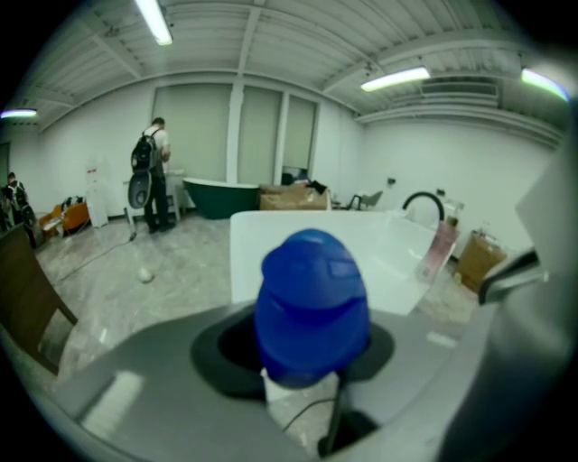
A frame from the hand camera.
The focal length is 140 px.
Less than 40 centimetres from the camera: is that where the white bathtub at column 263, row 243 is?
no
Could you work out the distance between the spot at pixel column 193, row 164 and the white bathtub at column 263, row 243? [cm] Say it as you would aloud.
two hundred fifty-six centimetres
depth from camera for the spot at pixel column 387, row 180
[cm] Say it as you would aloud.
two hundred seventy-seven centimetres
